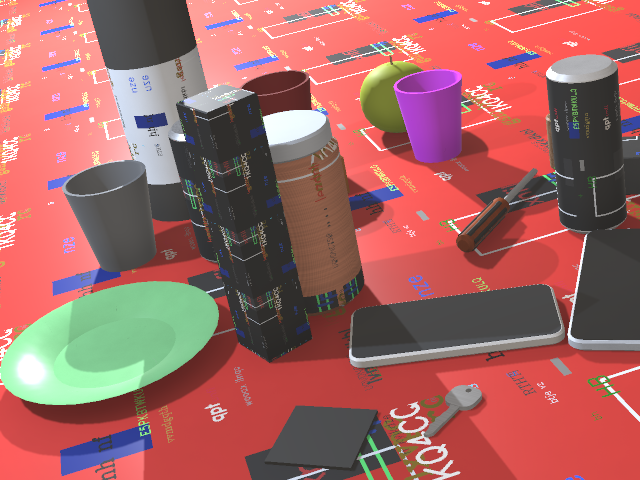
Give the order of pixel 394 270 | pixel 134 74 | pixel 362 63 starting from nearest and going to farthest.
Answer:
1. pixel 394 270
2. pixel 134 74
3. pixel 362 63

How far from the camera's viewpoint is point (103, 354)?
793 mm

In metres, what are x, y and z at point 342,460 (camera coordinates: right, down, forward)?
(0.014, 0.134, 0.628)

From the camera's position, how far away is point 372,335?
0.74 m

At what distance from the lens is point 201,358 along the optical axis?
2.522 ft

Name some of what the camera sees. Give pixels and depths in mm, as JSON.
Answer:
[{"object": "jar", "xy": [315, 208], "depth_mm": 749}, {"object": "tile", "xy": [322, 437], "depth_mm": 652}]

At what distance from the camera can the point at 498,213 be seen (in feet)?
2.83

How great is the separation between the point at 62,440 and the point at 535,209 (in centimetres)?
43.2

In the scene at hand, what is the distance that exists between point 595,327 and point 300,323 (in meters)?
0.21

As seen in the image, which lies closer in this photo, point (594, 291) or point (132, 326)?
point (594, 291)

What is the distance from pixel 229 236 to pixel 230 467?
15.8 centimetres

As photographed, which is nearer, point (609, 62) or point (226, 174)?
point (226, 174)

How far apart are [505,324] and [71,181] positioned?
0.42 meters

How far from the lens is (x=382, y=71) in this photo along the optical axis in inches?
42.10

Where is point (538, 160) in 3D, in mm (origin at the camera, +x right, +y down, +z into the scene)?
(205, -75, 971)

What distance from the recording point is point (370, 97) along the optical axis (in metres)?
1.07

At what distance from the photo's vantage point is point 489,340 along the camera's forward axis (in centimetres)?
70.3

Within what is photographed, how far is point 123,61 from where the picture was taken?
93.4 cm
